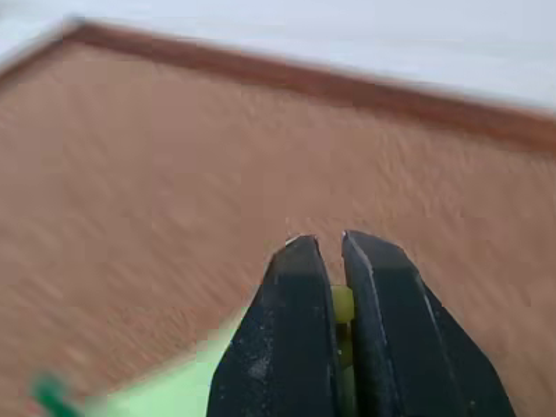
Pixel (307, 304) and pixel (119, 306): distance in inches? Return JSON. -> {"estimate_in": 3.4}
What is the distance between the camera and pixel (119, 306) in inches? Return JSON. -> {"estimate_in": 5.8}
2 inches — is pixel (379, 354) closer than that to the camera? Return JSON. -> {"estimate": false}
